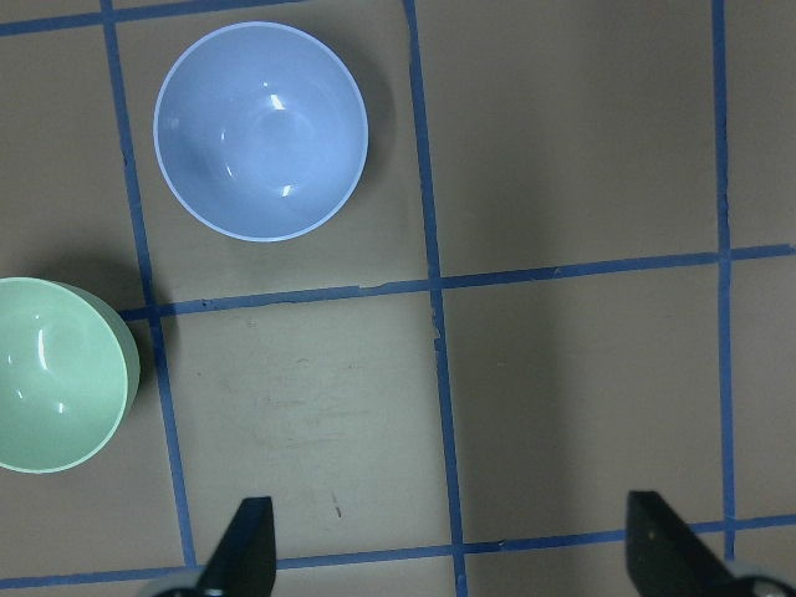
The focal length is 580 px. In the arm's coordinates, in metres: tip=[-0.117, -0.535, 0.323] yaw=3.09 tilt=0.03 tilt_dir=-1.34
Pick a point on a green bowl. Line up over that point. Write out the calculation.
Green bowl: pixel (70, 367)
Going straight down, the gripper lands at: (422, 335)
Error right in the picture ~ -0.301 m
Error up in the picture ~ -0.022 m
Picture right, in the arm's axes = (cos(yaw), sin(yaw)) = (cos(3.09), sin(3.09)) = (-0.999, 0.052)
Picture up, in the arm's axes = (-sin(yaw), cos(yaw)) = (-0.052, -0.999)
Move = error right * picture right + error up * picture up = -0.301 * (-0.999, 0.052) + (-0.022) * (-0.052, -0.999) = (0.302, 0.006) m
Target = tip + move = (-0.117, -0.535) + (0.302, 0.006) = (0.185, -0.529) m
Distance to move = sqrt(0.302**2 + 0.006**2) = 0.302 m
Lined up already (within 0.02 m)? 0.302 >= 0.02, so no
